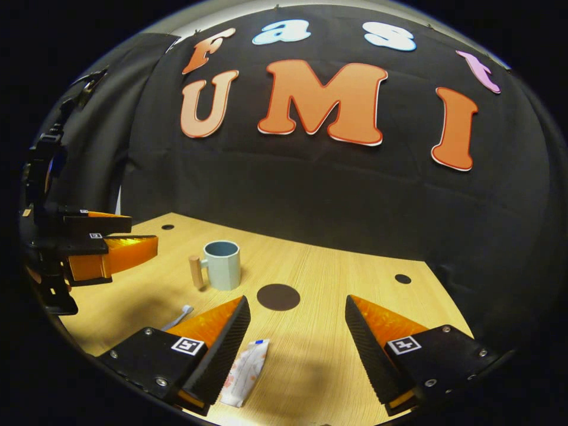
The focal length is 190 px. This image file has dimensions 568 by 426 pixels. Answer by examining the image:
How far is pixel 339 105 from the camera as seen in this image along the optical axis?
16.33 inches

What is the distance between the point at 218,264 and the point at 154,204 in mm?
728

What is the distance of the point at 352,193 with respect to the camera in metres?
0.50

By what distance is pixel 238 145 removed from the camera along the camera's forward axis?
1.870 feet

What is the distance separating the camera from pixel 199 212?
73.5cm

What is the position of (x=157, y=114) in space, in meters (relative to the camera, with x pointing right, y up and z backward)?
(-0.603, 0.527, -0.618)

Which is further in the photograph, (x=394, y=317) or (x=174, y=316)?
(x=174, y=316)

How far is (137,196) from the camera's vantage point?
74.4 centimetres

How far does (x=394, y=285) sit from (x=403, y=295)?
0.04 m

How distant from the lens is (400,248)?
1.641 feet

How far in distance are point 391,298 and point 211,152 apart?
73.6cm

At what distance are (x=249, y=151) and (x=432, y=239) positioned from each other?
2.156 ft

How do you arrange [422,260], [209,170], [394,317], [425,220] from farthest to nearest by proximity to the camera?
[209,170] → [422,260] → [425,220] → [394,317]

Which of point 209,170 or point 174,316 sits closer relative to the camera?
point 174,316

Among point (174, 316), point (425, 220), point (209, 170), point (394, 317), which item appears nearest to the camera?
point (394, 317)

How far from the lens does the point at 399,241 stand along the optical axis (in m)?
0.49

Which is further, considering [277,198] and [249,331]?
[277,198]

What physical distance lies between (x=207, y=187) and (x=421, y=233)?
753 mm

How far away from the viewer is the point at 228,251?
1.232 ft

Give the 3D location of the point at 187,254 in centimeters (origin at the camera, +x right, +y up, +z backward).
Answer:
(-26.5, -12.6, -45.7)

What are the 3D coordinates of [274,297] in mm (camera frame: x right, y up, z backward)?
(-20, -188, -337)

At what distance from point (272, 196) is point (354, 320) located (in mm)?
514

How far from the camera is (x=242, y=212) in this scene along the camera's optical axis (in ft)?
2.15
